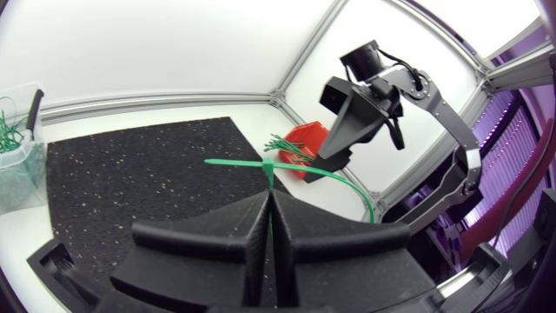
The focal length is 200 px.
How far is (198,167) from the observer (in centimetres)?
46.2

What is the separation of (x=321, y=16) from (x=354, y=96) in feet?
2.483

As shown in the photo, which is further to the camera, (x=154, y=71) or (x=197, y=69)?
(x=197, y=69)

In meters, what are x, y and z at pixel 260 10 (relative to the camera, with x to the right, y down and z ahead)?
(-0.033, -0.444, 0.563)

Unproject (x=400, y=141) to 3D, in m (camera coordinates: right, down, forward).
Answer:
(0.209, -0.001, 0.265)

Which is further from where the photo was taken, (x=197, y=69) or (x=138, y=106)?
(x=197, y=69)

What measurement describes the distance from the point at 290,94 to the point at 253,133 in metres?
0.366

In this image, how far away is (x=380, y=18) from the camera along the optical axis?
24.21 inches

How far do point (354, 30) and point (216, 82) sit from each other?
2.044ft

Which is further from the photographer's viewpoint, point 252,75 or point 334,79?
point 252,75

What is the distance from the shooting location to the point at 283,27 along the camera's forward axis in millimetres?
687

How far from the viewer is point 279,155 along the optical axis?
0.679 meters

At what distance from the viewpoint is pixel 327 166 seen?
223 mm

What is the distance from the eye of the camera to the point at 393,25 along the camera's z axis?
0.591 m

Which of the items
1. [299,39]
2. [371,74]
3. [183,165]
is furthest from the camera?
[299,39]

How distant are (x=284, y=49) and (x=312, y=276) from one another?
881 mm

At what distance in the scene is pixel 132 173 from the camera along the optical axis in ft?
1.134

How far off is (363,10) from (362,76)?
26.40 inches

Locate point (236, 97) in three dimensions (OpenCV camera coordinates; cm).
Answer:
(-13.5, -17.9, 78.2)

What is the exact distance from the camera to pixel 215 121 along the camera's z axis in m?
0.628

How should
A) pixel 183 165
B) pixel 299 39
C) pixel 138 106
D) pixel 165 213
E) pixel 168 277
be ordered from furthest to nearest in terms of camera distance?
pixel 299 39
pixel 138 106
pixel 183 165
pixel 165 213
pixel 168 277

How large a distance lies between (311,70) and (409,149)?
22.23 inches

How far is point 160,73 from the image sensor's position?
0.505 metres
